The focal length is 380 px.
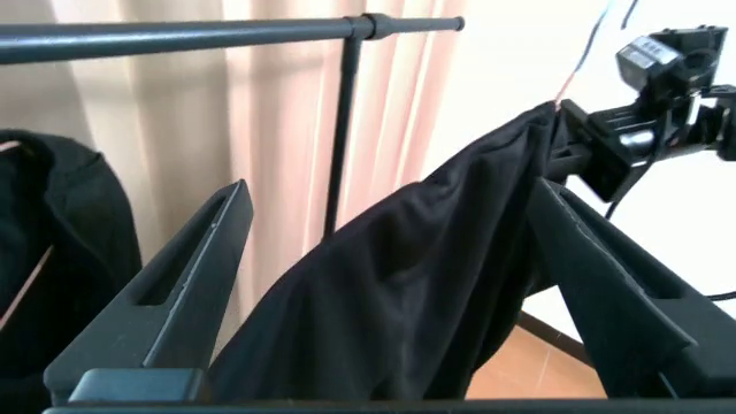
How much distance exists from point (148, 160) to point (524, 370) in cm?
151.1

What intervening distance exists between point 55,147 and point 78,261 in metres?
0.110

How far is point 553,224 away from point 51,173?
1.309 feet

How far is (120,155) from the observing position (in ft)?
1.603

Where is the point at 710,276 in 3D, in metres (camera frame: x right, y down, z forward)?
(1.058, 0.212, 1.128)

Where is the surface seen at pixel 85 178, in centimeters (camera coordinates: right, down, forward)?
(-28.3, -2.9, 37.3)

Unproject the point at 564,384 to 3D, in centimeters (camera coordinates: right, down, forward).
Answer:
(77.0, 68.8, 142.7)

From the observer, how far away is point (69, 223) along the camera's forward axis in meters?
0.322

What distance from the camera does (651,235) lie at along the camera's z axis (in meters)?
1.188

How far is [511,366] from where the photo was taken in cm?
148.1

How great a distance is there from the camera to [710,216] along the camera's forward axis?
1.075m

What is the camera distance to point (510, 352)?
1.532 meters

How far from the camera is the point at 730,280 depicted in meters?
1.103

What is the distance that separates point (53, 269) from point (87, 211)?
0.064 meters

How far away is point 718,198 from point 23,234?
58.78 inches

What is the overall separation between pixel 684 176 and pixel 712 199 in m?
0.093

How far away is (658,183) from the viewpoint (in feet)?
3.702

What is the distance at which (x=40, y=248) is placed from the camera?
1.057 feet
